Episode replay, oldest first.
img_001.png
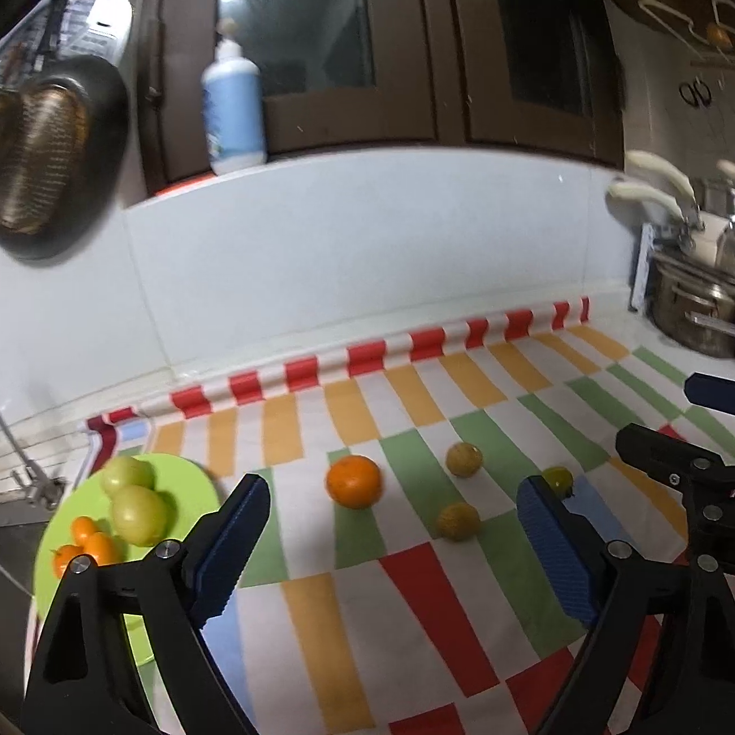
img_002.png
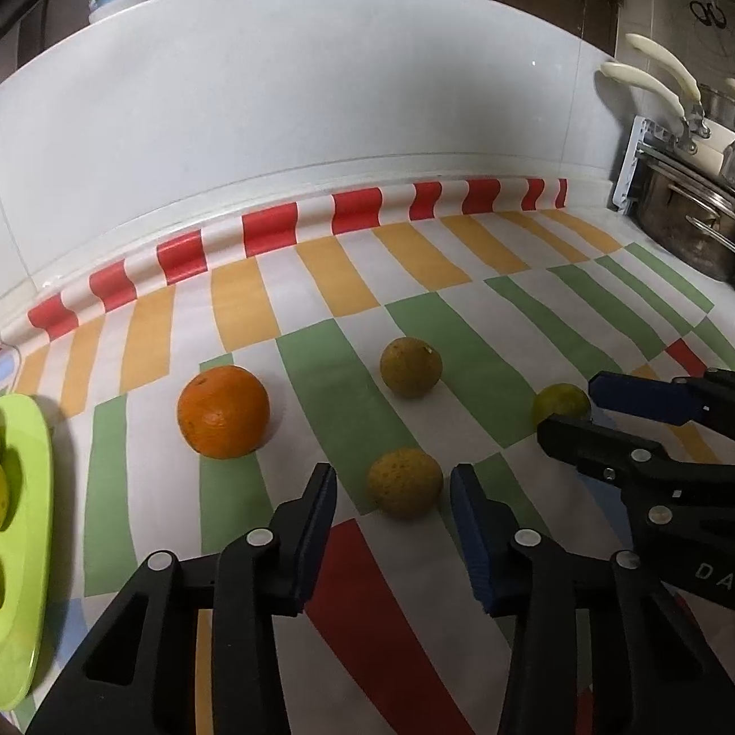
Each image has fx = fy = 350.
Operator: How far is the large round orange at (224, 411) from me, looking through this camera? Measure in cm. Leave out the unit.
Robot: 12.3
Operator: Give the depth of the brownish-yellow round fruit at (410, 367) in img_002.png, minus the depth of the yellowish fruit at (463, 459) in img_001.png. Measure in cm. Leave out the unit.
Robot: -10.4
